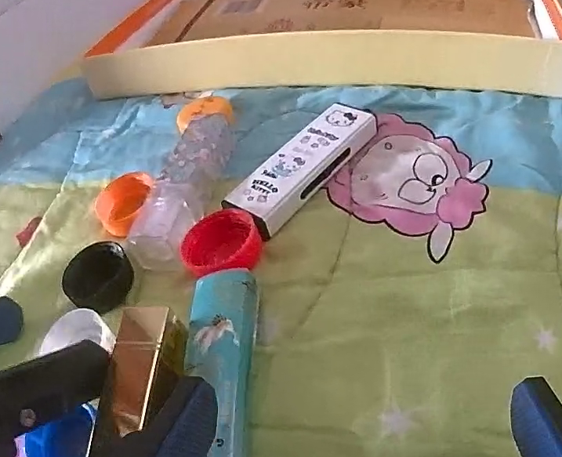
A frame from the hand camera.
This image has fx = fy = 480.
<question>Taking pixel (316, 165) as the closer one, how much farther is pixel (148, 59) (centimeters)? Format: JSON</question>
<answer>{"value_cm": 7.8}</answer>
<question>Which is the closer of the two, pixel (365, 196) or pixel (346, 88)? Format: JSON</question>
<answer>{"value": "pixel (365, 196)"}</answer>
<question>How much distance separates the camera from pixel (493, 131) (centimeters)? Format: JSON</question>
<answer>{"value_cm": 20.7}</answer>
